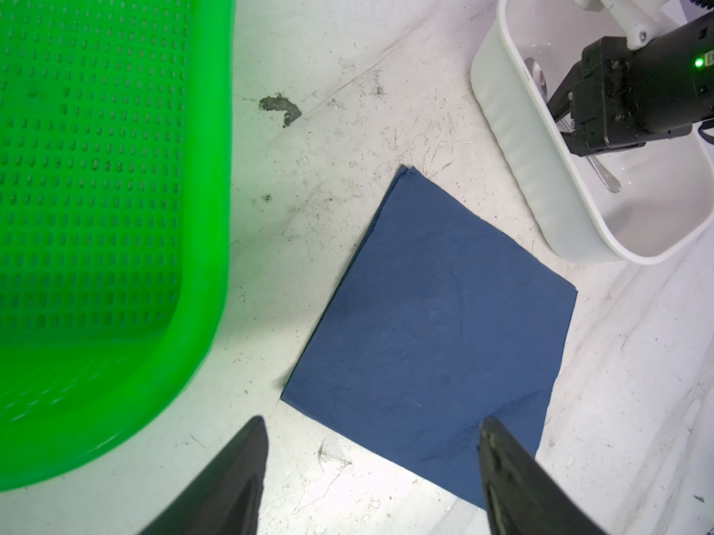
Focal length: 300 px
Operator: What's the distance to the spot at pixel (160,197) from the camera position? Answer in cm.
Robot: 21.6 cm
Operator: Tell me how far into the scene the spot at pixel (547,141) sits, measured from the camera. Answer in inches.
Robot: 9.0 in
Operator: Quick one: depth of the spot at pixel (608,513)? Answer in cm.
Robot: 24.8 cm
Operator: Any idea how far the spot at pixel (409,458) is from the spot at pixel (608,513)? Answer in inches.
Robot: 7.6 in
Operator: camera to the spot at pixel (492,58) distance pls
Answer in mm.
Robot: 245 mm
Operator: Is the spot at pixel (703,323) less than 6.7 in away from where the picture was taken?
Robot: no
